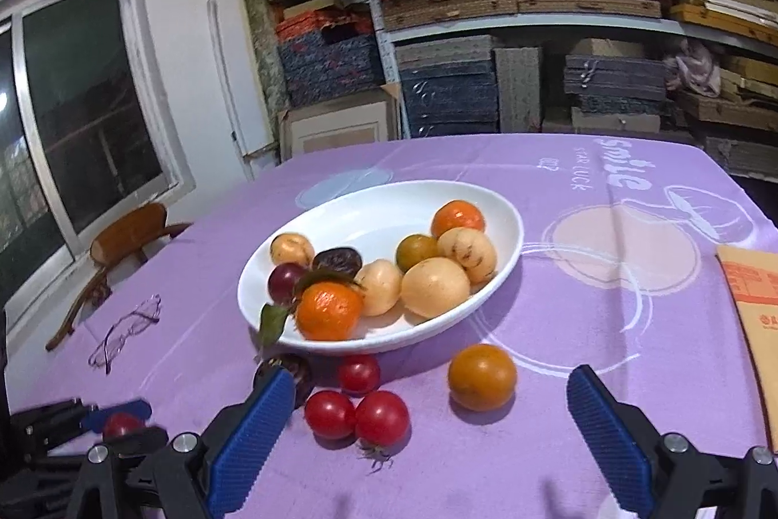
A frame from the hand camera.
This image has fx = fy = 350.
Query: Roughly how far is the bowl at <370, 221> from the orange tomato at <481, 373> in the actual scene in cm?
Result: Close to 26.1 centimeters.
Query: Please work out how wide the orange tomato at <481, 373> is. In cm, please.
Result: 3.7 centimeters or so.
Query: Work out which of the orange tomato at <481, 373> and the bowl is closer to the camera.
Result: Looks like the orange tomato.
